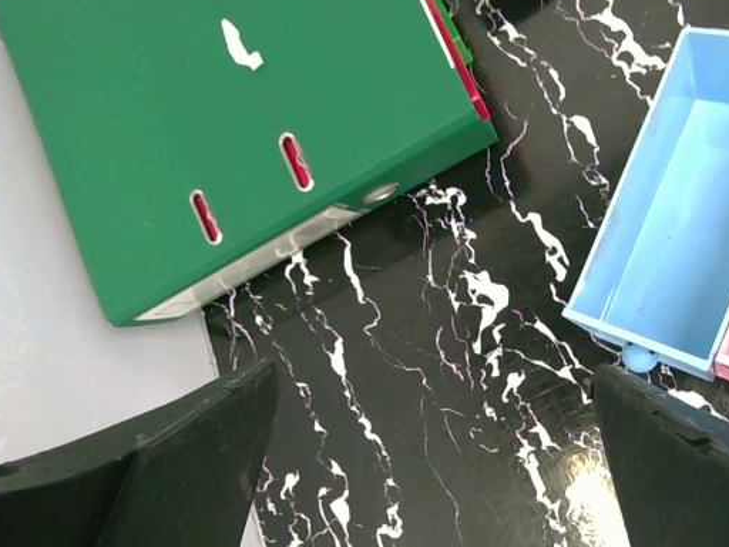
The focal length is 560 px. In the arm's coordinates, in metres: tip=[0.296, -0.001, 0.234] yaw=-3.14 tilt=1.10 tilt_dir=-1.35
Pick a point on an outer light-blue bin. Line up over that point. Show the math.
Outer light-blue bin: pixel (701, 185)
Spot straight below the gripper: (574, 396)
Gap right in the picture ~ 0.083 m
Gap up in the picture ~ 0.127 m
Picture right, in the arm's axes = (cos(yaw), sin(yaw)) = (cos(-3.14), sin(-3.14)) = (-1.000, -0.002)
Picture up, in the arm's axes = (-sin(yaw), cos(yaw)) = (0.002, -1.000)
Move = gap right * picture right + gap up * picture up = 0.083 * (-1.000, -0.002) + 0.127 * (0.002, -1.000) = (-0.083, -0.127) m
Target = tip + move = (0.296, -0.001) + (-0.083, -0.127) = (0.213, -0.128) m
Length of the move = sqrt((-0.083)**2 + (-0.127)**2) = 0.152 m
Lined up before the move (within 0.02 m)? 0.152 >= 0.02, so no
